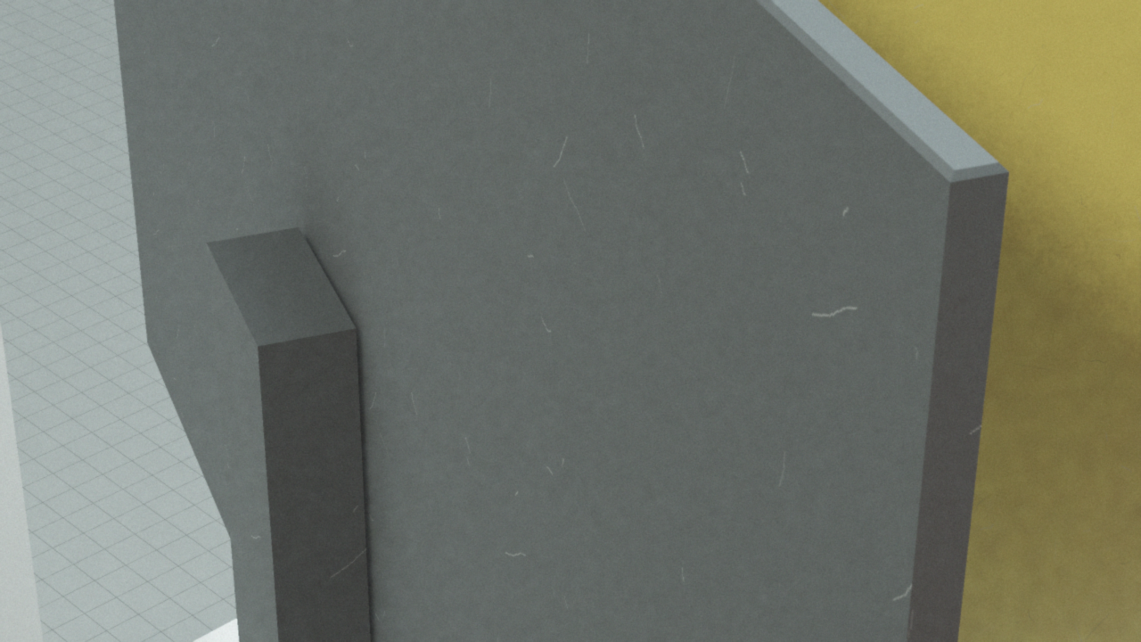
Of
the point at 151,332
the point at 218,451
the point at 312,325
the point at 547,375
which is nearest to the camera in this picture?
the point at 547,375

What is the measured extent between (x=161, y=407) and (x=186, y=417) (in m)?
1.72

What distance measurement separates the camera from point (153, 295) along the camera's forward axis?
94.1cm

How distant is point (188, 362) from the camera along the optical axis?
88.8 centimetres

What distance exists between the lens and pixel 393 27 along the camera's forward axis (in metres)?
0.53

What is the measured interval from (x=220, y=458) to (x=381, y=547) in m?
0.23

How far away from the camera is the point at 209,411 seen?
2.826ft

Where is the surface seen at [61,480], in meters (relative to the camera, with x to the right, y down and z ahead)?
(-0.516, 0.161, 2.496)

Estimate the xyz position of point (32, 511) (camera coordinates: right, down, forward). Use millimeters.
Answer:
(-535, 189, 2450)

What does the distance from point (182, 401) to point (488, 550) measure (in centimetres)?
40.8

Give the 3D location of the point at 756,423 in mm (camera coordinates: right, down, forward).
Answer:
(28, 15, 370)

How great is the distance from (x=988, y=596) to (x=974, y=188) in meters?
0.44

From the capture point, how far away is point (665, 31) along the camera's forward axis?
37.7 centimetres

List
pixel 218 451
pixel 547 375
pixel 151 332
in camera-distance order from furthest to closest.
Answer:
1. pixel 151 332
2. pixel 218 451
3. pixel 547 375

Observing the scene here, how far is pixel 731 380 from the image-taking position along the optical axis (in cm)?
37.7

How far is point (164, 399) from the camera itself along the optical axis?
2.63 metres

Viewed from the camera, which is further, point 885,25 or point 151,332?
point 151,332

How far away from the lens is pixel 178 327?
89.5 cm

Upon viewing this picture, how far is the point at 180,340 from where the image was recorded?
0.90m

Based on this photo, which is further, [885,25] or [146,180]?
[146,180]

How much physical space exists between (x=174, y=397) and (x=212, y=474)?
0.215 ft

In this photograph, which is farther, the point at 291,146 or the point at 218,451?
the point at 218,451

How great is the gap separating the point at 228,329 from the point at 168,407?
2004mm
